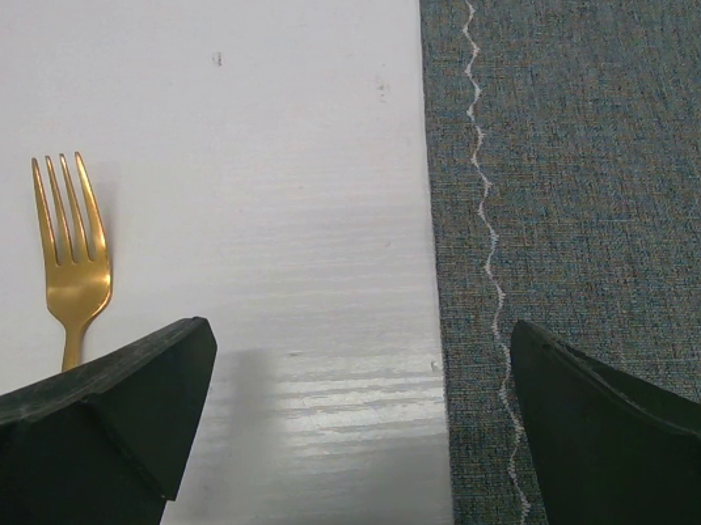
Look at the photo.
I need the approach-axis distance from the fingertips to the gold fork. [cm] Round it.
4 cm.
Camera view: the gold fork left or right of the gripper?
Left.
